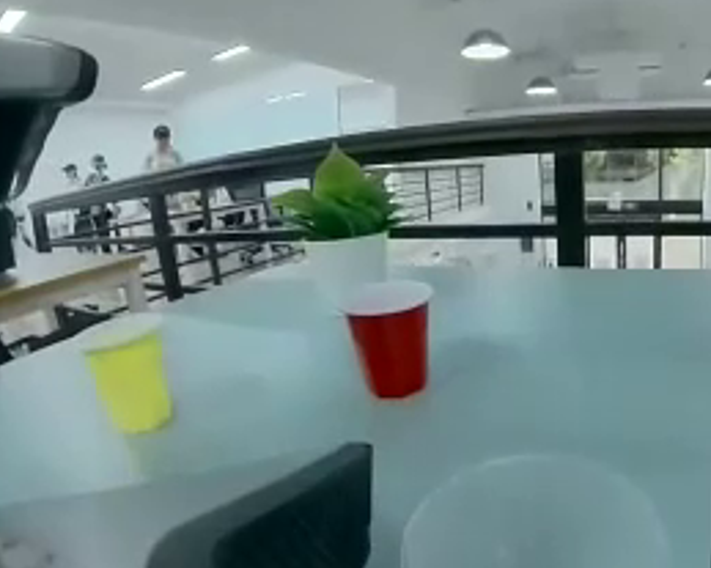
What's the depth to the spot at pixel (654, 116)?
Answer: 58.7cm
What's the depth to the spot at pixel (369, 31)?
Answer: 499.4cm
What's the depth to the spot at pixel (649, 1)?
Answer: 357.4cm
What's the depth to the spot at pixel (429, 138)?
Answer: 86.4cm
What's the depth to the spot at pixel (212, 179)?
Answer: 136.0cm
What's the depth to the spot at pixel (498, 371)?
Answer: 36.4cm
